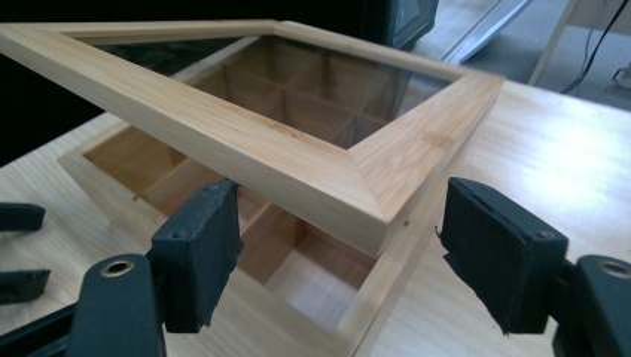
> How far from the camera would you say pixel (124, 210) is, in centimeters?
About 18.6 cm.
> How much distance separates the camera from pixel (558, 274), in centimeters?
About 6.6 cm.
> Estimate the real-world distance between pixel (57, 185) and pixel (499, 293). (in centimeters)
About 37.9 cm.
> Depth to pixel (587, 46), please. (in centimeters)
About 167.6 cm.
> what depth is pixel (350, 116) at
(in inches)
About 9.3 in.
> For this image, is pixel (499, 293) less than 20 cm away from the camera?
Yes.
